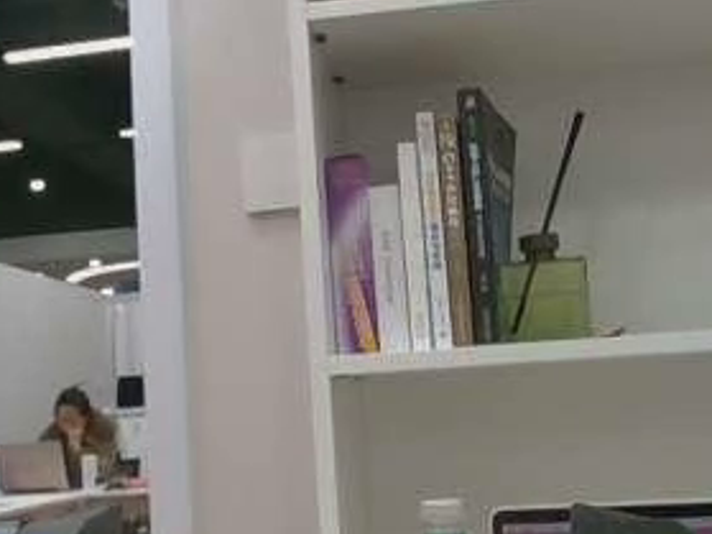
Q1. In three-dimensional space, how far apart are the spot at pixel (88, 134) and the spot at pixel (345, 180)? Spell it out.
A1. Five hundred eighty-seven centimetres.

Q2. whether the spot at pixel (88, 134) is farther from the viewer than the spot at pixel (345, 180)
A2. Yes.

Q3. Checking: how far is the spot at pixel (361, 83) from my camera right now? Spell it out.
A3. One hundred nineteen centimetres.

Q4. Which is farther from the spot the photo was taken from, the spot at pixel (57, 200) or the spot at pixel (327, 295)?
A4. The spot at pixel (57, 200).

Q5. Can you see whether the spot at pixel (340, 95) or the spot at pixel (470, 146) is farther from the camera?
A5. The spot at pixel (340, 95).

